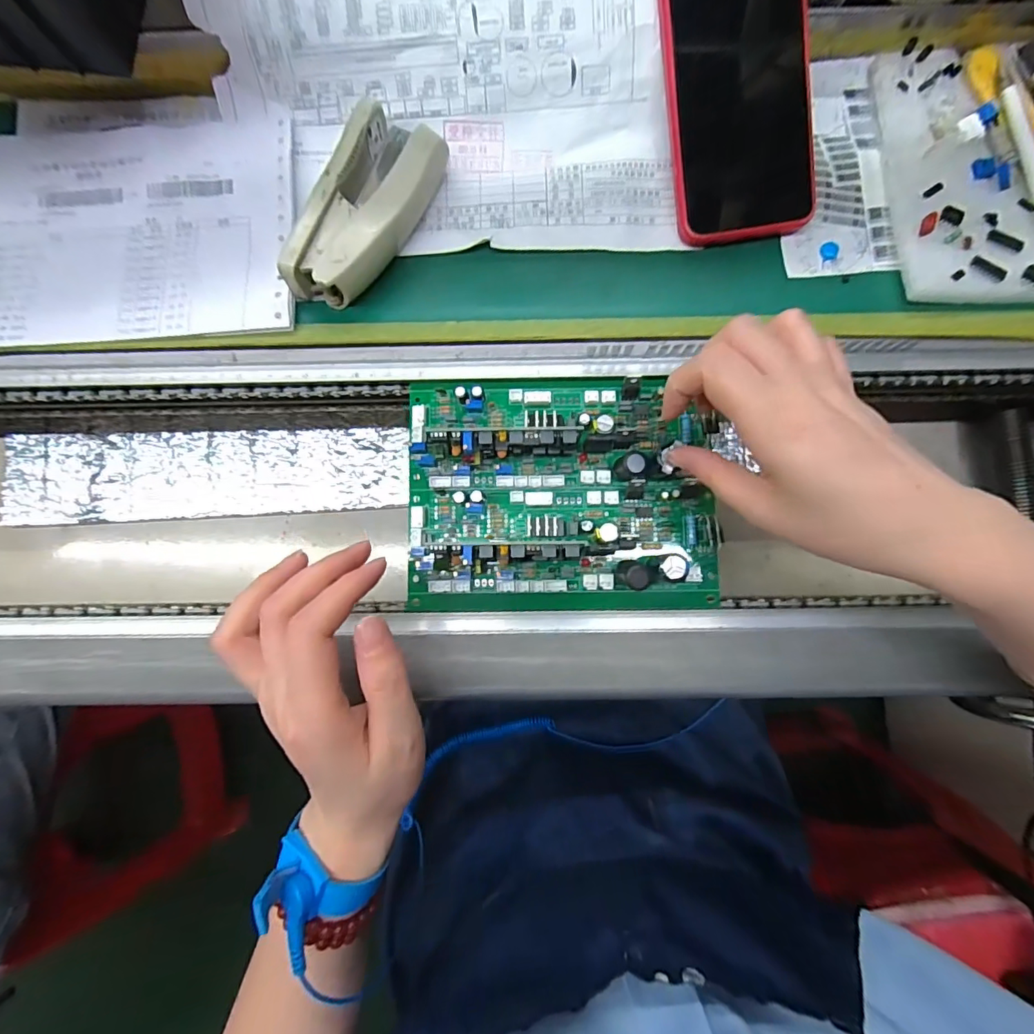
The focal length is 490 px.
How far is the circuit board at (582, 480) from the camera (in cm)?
27.3
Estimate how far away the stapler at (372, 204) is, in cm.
27.5
